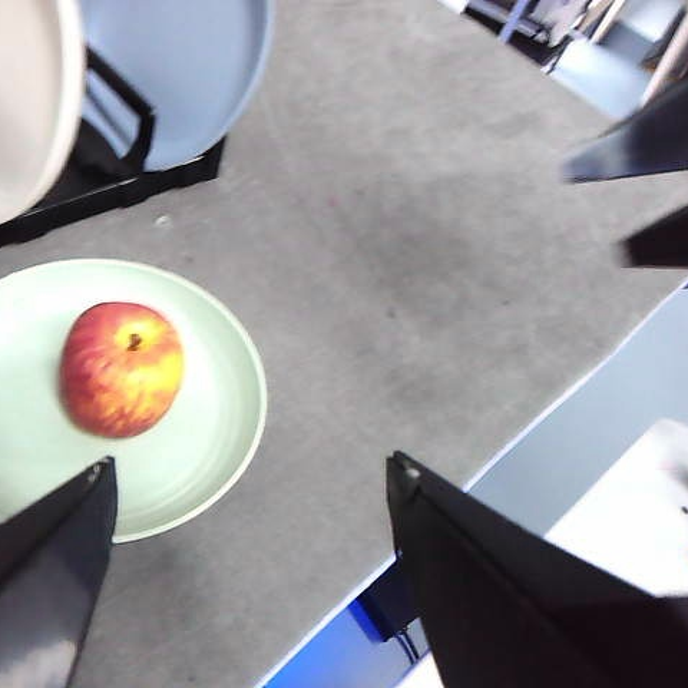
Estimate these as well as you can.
Turning the photo upside down by spinning it 180 degrees, on which side would the apple appear, left or right? Answer in JSON.
Answer:
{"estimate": "right"}
Which half of the picture (left or right) would you mask so that the pale green plate located at (2, 443) stays visible? Answer in JSON.
Answer:
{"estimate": "right"}
